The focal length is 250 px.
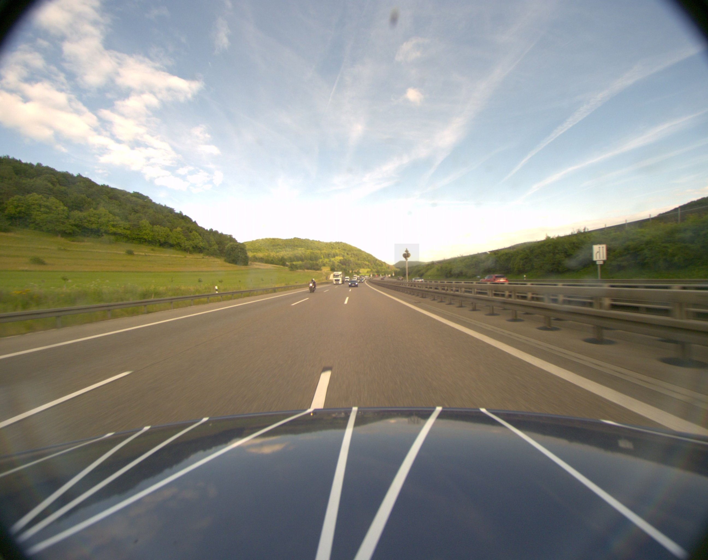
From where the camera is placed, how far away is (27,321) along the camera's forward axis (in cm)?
869

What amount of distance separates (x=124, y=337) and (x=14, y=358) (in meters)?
2.24

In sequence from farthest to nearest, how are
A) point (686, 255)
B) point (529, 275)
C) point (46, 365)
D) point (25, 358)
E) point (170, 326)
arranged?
point (529, 275)
point (686, 255)
point (170, 326)
point (25, 358)
point (46, 365)

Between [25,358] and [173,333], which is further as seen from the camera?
[173,333]

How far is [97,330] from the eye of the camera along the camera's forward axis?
949 centimetres

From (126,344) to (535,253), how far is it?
45.6 m

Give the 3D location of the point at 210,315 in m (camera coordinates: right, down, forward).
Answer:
(-7.50, 1.68, 12.89)

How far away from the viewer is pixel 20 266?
64.2 metres

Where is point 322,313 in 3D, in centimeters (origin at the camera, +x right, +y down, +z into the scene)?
(-165, 153, 1252)

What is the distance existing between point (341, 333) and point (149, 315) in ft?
41.8

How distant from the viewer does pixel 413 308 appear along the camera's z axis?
13.3 m

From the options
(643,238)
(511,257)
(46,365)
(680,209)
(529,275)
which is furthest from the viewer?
(511,257)

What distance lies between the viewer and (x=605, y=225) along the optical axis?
33967mm

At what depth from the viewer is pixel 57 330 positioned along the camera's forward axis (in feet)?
32.5

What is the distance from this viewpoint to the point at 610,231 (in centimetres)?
3086

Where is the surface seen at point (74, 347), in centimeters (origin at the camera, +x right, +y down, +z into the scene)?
(-779, 179, 689)

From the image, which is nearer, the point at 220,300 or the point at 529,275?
the point at 220,300

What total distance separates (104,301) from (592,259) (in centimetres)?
4590

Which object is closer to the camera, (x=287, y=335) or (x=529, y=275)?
(x=287, y=335)

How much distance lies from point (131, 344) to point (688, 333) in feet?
47.7

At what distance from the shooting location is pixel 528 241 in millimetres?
48961

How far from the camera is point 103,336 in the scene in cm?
839

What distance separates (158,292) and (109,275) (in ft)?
253
